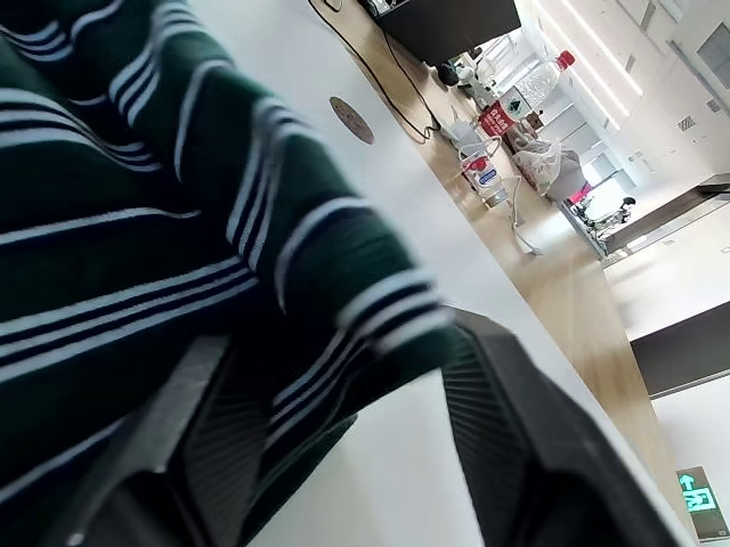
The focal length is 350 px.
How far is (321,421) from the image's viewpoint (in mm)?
90

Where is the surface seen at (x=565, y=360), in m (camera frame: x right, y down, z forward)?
(0.232, 0.074, 0.397)

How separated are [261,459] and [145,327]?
4.4 cm

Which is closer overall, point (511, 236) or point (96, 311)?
point (96, 311)

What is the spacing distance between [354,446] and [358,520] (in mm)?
24

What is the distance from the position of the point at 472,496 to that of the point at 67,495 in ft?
0.282

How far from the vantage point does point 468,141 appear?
0.632m

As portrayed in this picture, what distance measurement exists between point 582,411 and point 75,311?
107mm

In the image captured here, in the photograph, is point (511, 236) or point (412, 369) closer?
point (412, 369)

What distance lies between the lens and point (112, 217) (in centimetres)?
9.2

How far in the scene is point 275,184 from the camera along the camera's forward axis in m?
0.080

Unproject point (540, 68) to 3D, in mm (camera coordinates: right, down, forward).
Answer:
(354, -452, 689)

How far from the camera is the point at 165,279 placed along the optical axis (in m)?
0.094

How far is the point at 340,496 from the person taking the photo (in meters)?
0.118

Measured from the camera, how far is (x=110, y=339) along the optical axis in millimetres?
81

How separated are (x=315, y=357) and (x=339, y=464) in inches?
2.39

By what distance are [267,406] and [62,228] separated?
0.066m

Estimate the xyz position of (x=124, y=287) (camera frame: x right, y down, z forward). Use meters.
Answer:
(-0.060, -0.002, 0.087)

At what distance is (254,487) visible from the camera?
82 millimetres

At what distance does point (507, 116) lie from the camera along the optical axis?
0.733 m
